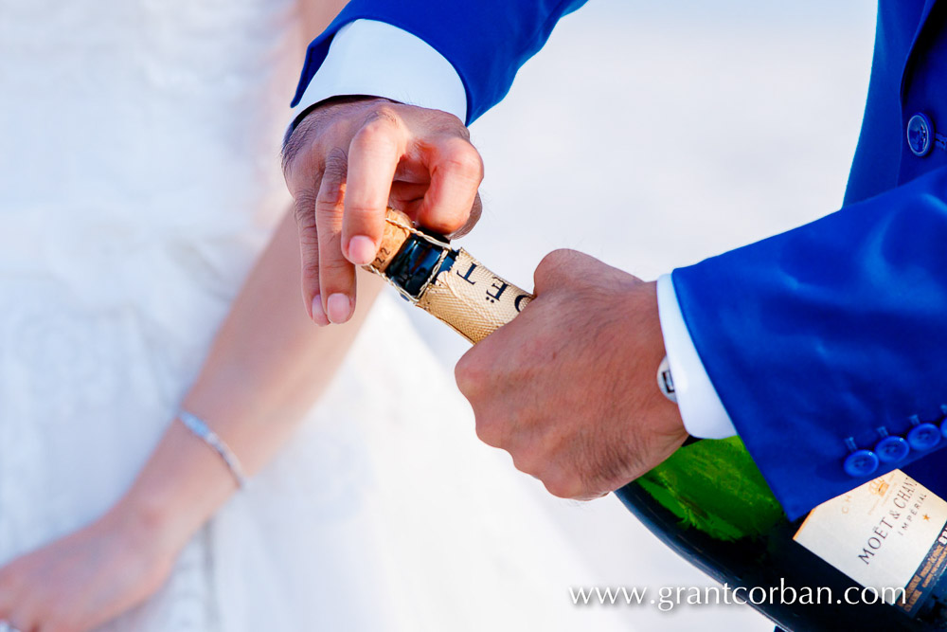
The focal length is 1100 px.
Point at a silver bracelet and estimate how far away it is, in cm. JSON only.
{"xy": [213, 443], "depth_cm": 65.2}
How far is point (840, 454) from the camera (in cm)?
41.8
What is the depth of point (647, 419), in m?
0.43
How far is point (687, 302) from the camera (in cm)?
41.7
